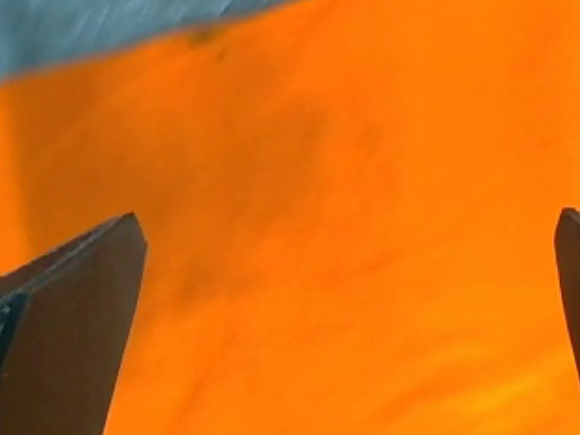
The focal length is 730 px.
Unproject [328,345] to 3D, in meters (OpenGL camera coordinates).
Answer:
(0.011, -0.034, -0.200)

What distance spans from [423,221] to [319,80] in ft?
0.16

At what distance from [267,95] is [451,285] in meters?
0.07

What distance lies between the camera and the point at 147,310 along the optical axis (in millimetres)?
190

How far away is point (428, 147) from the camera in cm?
19.7

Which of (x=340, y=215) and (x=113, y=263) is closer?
(x=113, y=263)

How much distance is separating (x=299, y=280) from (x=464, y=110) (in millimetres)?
65

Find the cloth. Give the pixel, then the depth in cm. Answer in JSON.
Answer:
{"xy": [364, 304], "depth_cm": 20.0}

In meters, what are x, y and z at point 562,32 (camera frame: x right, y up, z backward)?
(0.078, 0.053, -0.199)

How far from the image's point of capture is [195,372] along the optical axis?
0.639 ft

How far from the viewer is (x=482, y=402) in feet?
0.69

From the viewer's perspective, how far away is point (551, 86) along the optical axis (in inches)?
7.89

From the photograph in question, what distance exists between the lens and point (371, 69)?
191mm

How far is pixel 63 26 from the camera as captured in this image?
0.18 m

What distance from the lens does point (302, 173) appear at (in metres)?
0.19

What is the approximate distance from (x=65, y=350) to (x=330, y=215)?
93mm

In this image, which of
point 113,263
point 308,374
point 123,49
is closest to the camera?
point 113,263

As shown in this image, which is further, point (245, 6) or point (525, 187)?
point (525, 187)
